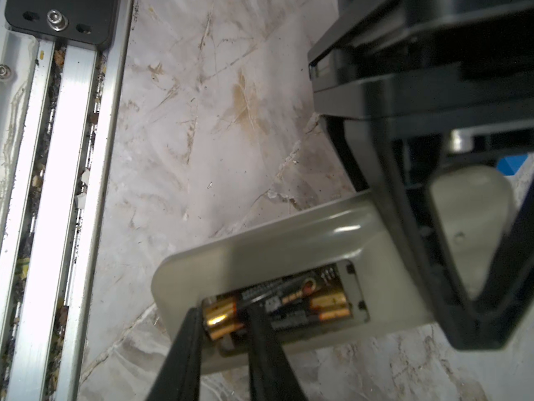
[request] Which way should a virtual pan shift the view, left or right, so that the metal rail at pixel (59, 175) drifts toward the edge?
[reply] right
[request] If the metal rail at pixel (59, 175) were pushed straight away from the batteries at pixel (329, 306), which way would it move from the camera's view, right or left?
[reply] left
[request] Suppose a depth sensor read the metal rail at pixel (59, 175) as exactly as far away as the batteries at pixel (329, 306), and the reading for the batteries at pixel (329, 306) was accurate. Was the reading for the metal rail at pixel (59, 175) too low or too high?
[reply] too low
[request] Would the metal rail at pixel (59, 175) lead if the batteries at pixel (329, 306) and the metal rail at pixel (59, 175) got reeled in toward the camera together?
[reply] no
